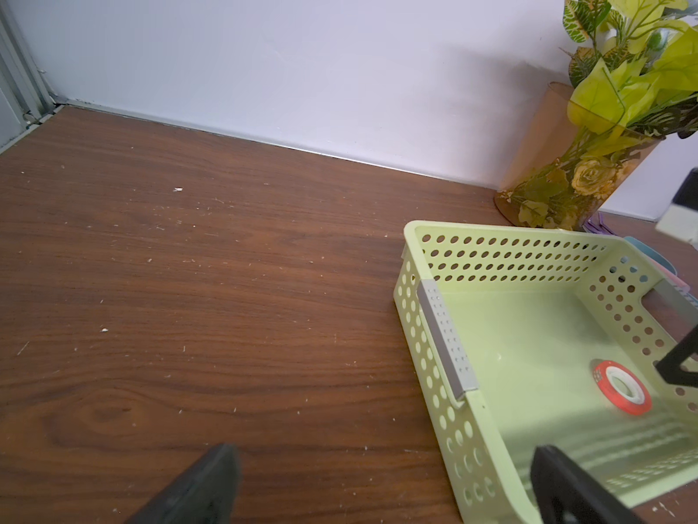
Robot, is the light-green storage box located at (535,308) under 10 cm from your finger tips? -> No
